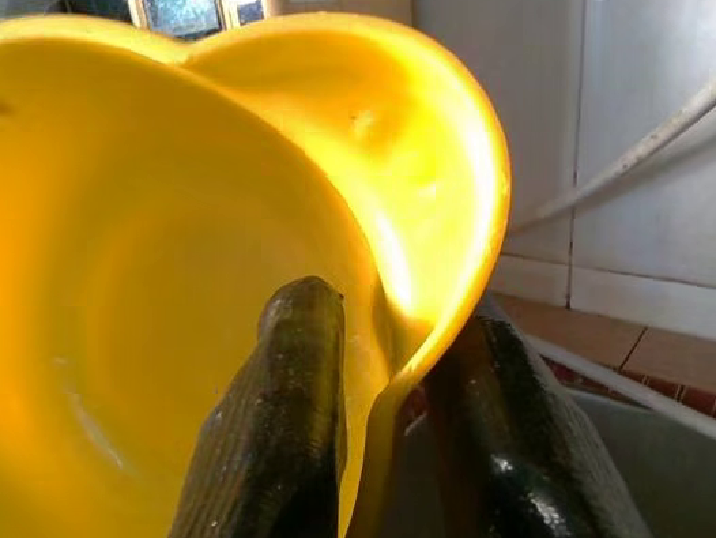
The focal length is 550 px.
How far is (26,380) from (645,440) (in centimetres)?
32.0

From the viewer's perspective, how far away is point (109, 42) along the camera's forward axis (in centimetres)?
8.2

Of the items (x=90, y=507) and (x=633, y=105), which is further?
(x=633, y=105)

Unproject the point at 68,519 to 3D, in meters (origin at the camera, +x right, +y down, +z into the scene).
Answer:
(-0.072, 0.063, 0.133)

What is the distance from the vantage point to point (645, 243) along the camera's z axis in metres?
0.375

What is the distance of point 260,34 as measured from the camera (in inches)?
3.08

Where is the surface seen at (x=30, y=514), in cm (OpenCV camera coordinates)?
(-8.1, 6.1, 13.1)

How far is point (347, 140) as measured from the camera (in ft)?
0.323

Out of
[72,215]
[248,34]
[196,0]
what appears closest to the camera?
[248,34]

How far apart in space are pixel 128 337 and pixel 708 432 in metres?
0.303

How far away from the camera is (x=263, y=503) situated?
0.178 ft

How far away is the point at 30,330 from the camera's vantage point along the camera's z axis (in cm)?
13.7

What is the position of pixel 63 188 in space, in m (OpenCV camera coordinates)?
(-0.068, -0.019, 0.125)

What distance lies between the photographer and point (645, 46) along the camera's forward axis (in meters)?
0.338

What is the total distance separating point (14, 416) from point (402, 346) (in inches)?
4.33

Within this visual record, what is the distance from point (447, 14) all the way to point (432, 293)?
0.386m

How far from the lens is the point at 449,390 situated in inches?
2.71

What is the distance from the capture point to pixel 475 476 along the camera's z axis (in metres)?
0.061

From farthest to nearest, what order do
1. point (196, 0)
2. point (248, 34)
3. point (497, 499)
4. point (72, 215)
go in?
1. point (196, 0)
2. point (72, 215)
3. point (248, 34)
4. point (497, 499)

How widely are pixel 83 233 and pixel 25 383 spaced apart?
0.043 meters

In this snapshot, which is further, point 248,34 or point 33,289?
point 33,289

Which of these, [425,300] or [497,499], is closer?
[497,499]
